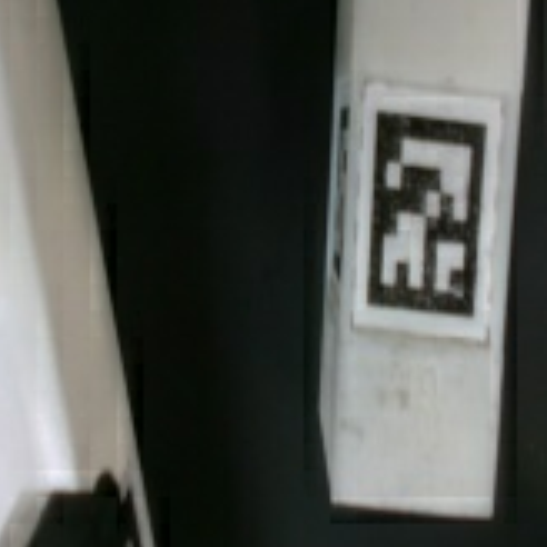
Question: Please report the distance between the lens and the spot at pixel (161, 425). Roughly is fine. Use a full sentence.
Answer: The distance between the lens and the spot at pixel (161, 425) is 13 centimetres.

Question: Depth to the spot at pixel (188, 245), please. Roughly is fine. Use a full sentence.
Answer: The range from the camera to the spot at pixel (188, 245) is 12 centimetres.

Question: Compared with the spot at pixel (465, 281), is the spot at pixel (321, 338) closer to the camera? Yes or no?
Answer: No.

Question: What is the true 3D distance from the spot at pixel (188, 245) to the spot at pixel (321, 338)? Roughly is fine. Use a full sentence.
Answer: Measured point to point, the spot at pixel (188, 245) and the spot at pixel (321, 338) are 3 centimetres apart.

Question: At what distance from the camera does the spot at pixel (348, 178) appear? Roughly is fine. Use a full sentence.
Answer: From the lens, the spot at pixel (348, 178) is about 9 centimetres away.

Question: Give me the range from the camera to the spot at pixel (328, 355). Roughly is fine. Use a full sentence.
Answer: The spot at pixel (328, 355) is at a depth of 11 centimetres.

